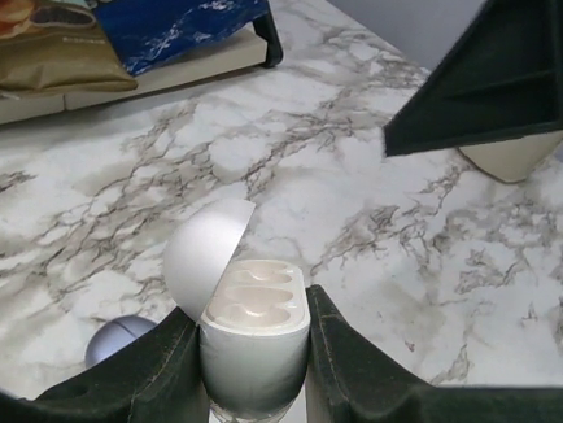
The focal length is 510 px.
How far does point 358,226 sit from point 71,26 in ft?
0.938

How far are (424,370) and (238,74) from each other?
0.369 m

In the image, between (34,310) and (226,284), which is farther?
(34,310)

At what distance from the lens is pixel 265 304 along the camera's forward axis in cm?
10.8

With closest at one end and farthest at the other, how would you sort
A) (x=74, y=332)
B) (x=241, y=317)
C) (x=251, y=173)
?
(x=241, y=317)
(x=74, y=332)
(x=251, y=173)

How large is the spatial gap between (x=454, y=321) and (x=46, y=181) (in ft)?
1.071

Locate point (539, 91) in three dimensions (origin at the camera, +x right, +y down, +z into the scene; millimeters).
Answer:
(113, -52, 224)

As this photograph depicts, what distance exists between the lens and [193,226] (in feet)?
0.359

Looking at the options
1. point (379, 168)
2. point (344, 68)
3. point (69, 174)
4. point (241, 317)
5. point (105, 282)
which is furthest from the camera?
point (344, 68)

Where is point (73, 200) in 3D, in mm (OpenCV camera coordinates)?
(-151, -8, 368)

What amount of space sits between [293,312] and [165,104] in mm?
416

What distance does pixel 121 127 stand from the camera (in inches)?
17.41

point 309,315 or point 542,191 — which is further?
point 542,191

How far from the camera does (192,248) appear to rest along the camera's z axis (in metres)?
0.105

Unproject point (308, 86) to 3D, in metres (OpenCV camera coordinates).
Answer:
(0.030, -0.144, 0.592)

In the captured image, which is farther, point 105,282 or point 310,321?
point 105,282

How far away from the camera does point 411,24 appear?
769mm

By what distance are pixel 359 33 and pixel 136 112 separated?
413mm

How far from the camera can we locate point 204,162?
441mm

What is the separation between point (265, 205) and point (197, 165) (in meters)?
0.068

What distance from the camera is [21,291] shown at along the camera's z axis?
12.01 inches

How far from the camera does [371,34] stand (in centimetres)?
76.1

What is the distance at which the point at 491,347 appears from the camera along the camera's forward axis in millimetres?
381
